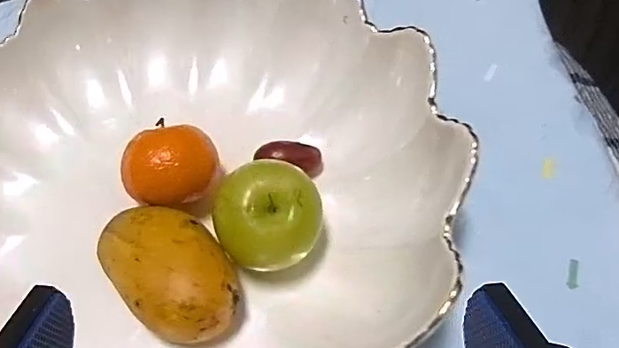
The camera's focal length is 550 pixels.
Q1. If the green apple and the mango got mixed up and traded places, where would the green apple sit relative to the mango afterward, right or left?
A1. left

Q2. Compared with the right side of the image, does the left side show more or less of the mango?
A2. more

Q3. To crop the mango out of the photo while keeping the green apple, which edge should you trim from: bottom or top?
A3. bottom

